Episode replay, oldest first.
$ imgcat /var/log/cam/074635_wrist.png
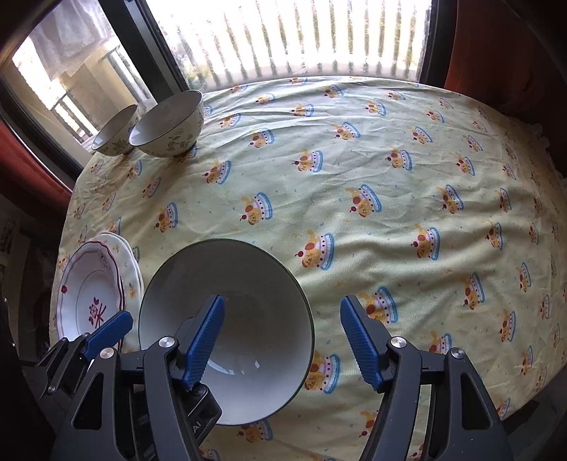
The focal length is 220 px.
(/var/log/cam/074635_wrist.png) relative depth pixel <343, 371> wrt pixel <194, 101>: -9.8 centimeters
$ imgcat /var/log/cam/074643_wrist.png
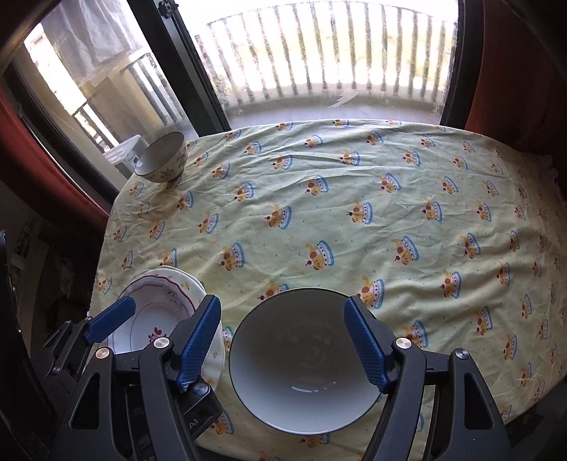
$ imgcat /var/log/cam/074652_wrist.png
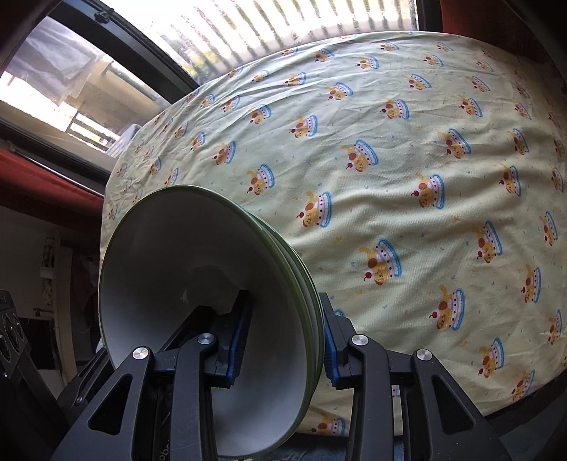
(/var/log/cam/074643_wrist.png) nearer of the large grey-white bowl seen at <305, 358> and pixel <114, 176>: The large grey-white bowl seen at <305, 358>
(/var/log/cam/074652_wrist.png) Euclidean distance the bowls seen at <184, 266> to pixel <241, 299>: 4.4 centimeters
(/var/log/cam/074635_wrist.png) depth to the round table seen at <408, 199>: 21.2 centimeters
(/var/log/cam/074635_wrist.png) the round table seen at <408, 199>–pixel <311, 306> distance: 15.8 centimeters
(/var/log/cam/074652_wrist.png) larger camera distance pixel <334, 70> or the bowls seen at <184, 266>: Pixel <334, 70>
